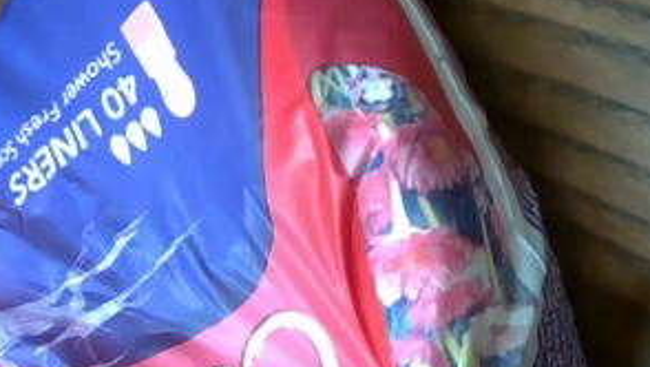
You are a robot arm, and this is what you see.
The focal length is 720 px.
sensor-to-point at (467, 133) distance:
9.8 centimeters
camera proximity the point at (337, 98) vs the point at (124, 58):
the point at (337, 98)
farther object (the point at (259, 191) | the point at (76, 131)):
the point at (76, 131)
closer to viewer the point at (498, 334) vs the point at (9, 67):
the point at (498, 334)
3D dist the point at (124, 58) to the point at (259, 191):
3.6 centimeters
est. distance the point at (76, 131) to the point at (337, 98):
5.6 centimeters
